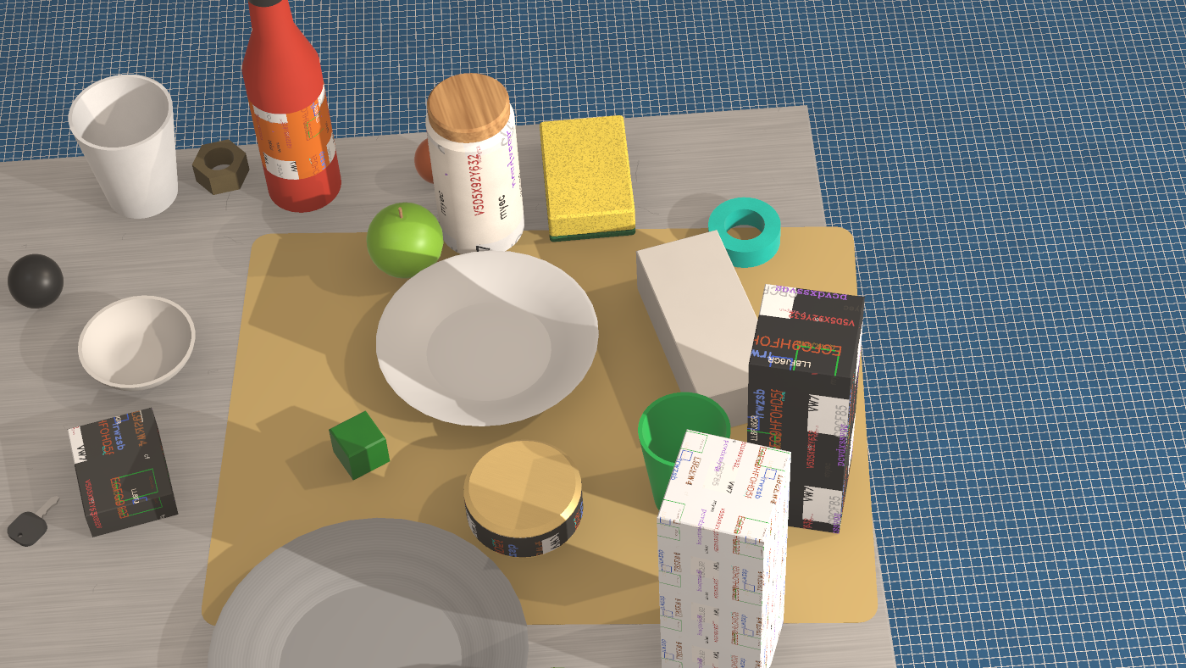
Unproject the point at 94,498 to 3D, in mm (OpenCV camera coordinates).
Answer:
(-361, 119, 1725)

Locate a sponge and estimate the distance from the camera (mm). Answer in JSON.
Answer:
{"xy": [587, 178], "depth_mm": 1895}

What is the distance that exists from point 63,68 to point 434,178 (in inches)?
60.95

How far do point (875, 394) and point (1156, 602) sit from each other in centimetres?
41.6

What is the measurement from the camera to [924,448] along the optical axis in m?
2.800

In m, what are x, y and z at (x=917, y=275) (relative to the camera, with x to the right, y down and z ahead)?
(0.404, -0.073, 2.964)

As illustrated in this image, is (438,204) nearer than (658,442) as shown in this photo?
No

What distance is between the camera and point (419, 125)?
3.155 meters

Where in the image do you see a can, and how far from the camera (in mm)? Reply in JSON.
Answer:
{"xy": [523, 498], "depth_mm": 1701}

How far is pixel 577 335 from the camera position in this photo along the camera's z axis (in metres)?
1.817

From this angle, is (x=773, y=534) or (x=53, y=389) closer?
(x=773, y=534)

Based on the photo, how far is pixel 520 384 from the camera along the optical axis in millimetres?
1804

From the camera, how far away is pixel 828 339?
158.8 cm

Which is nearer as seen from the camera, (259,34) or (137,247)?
(259,34)

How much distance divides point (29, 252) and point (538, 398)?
0.445 meters

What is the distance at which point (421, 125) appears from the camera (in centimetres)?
315.4

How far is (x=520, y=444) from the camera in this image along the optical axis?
1.731 meters

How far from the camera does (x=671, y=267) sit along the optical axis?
1.814 metres

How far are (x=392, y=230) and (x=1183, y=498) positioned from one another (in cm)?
126.0
